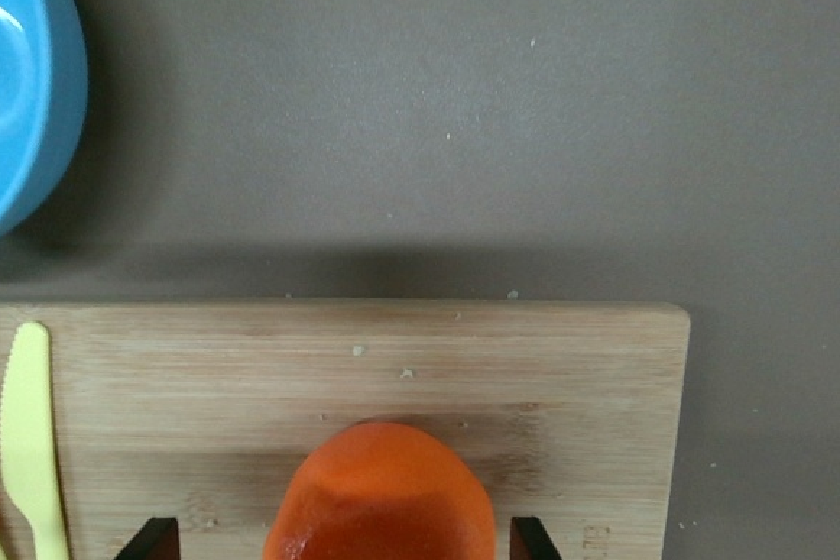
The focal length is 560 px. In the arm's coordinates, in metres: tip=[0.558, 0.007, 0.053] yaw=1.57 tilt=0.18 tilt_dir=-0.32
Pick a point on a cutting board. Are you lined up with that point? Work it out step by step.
Cutting board: pixel (193, 405)
Spot straight below the gripper: (346, 529)
Offset right in the picture ≈ -0.062 m
Offset up in the picture ≈ 0.019 m
Picture right, in the arm's axes = (cos(yaw), sin(yaw)) = (cos(1.57), sin(1.57)) = (0.001, 1.000)
Picture up, in the arm's axes = (-sin(yaw), cos(yaw)) = (-1.000, 0.001)
Move = offset right * picture right + offset up * picture up = -0.062 * (0.001, 1.000) + 0.019 * (-1.000, 0.001) = (-0.019, -0.062) m
New position = tip + move = (0.558, 0.007) + (-0.019, -0.062) = (0.539, -0.055) m
Length of the move = sqrt((-0.019)^2 + (-0.062)^2) = 0.065 m
Lined up (within 0.02 m)? 0.065 >= 0.02, so no
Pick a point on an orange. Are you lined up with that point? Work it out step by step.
Orange: pixel (379, 556)
Spot straight below the gripper: (346, 529)
Offset right in the picture ≈ 0.010 m
Offset up in the picture ≈ -0.003 m
Picture right, in the arm's axes = (cos(yaw), sin(yaw)) = (cos(1.57), sin(1.57)) = (0.001, 1.000)
Picture up, in the arm's axes = (-sin(yaw), cos(yaw)) = (-1.000, 0.001)
Move = offset right * picture right + offset up * picture up = 0.010 * (0.001, 1.000) + (-0.003) * (-1.000, 0.001) = (0.003, 0.010) m
New position = tip + move = (0.558, 0.007) + (0.003, 0.010) = (0.561, 0.017) m
Length of the move = sqrt(0.003^2 + 0.010^2) = 0.010 m
Lined up (within 0.02 m)? 0.010 < 0.02, so yes
